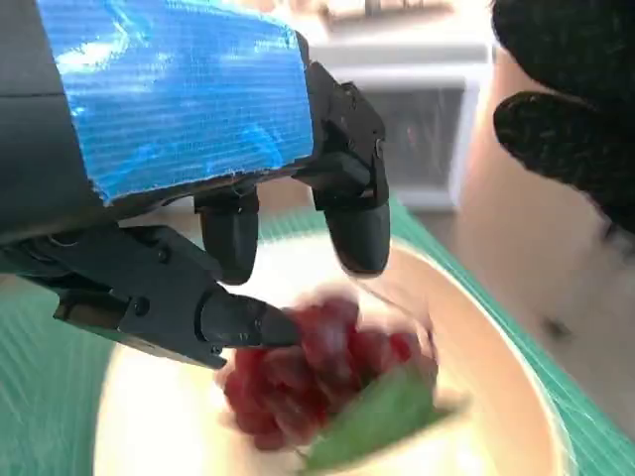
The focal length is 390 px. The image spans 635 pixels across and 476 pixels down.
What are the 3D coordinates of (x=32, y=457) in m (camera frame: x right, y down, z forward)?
(-0.183, 0.140, 0.249)

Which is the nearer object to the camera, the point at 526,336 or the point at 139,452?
the point at 139,452

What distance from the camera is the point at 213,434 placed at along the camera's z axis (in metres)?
0.246

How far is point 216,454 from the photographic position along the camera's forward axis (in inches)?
9.27

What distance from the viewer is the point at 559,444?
19.3 cm

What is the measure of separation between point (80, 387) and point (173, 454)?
0.115m

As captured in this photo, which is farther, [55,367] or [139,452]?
[55,367]

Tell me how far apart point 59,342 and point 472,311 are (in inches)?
13.02

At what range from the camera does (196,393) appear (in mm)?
261

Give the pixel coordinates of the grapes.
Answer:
[318, 382]

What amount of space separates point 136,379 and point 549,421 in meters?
0.229

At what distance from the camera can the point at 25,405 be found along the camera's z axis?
28.0cm

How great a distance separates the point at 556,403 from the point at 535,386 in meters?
0.066

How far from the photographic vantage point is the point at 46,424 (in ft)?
0.874

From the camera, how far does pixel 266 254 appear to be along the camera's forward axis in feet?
1.069

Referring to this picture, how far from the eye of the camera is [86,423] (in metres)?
0.266

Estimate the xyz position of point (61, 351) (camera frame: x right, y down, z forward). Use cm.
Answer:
(-21.0, 9.2, 31.7)
